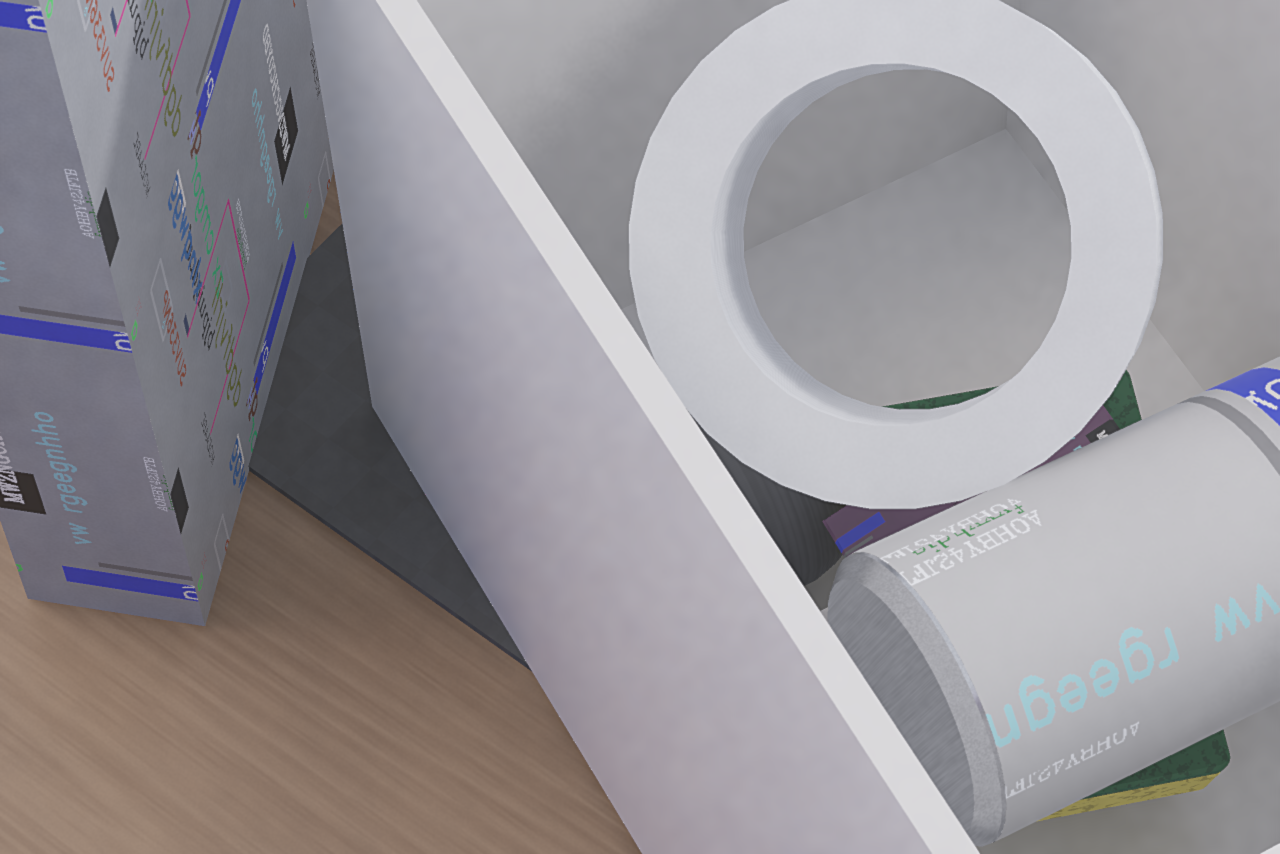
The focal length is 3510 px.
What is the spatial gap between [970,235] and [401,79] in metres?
0.260

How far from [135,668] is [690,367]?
0.716 feet

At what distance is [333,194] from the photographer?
3.186ft

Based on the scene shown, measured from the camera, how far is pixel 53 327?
0.786 metres

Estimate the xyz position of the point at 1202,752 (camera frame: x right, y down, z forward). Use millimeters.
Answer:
(133, 77, 828)

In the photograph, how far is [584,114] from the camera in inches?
33.93

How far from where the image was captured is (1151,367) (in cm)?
92.9

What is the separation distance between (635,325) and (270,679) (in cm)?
13.9

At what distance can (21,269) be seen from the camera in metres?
0.768

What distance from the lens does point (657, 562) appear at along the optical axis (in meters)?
0.714

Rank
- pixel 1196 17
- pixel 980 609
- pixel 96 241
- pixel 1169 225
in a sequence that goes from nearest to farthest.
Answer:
pixel 980 609 → pixel 96 241 → pixel 1196 17 → pixel 1169 225

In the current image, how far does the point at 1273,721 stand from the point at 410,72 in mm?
294

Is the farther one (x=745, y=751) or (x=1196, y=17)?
(x=1196, y=17)

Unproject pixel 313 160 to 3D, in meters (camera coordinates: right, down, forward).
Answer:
(-0.088, -0.072, 0.947)

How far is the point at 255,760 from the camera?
34.66 inches

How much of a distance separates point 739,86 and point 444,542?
0.694 feet

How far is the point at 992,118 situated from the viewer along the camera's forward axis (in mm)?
963

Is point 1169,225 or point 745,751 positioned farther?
point 1169,225

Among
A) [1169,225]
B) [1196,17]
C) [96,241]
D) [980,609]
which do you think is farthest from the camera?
[1169,225]

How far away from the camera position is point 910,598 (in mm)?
702

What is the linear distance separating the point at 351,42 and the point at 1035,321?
0.819 ft

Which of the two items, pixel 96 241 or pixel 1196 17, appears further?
pixel 1196 17

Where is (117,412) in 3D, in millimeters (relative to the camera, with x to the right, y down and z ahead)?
(-121, -3, 814)
